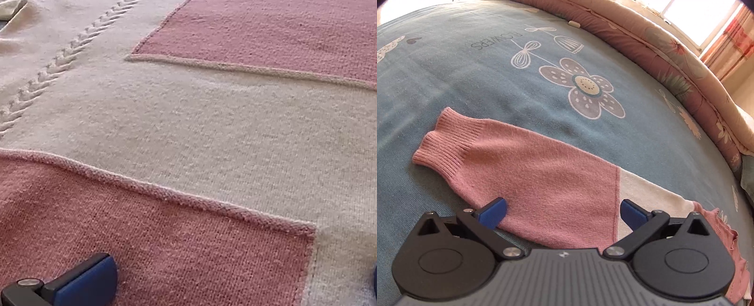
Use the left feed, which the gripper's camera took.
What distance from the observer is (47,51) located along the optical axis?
0.293 metres

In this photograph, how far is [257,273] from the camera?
14.6cm

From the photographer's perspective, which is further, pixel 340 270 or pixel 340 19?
pixel 340 19

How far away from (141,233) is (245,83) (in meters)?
0.109

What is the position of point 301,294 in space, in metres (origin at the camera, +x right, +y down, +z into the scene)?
(0.040, 0.052, 0.137)

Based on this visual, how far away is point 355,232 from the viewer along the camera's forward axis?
0.150m

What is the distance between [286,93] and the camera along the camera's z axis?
0.714ft

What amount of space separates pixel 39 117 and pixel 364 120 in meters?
0.185

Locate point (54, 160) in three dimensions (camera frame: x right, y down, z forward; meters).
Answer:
(-0.069, 0.003, 0.198)

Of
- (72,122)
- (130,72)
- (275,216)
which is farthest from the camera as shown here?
(130,72)

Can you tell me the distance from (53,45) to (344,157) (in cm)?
23.5

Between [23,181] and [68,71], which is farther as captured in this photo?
[68,71]

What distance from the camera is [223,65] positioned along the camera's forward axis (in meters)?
0.242

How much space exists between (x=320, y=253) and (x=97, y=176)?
0.107 m

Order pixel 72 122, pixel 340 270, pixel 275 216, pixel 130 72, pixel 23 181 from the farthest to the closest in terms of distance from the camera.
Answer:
1. pixel 130 72
2. pixel 72 122
3. pixel 23 181
4. pixel 275 216
5. pixel 340 270

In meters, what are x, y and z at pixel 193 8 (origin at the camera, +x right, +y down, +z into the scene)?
(0.002, -0.120, 0.318)

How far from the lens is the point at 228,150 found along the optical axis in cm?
19.3

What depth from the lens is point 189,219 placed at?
16.7 cm

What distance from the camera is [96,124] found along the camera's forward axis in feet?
0.706

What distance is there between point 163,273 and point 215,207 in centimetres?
3.6

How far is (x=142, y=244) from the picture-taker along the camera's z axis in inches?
6.38

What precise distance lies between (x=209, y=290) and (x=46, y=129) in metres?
0.134

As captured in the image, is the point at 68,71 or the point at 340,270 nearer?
the point at 340,270
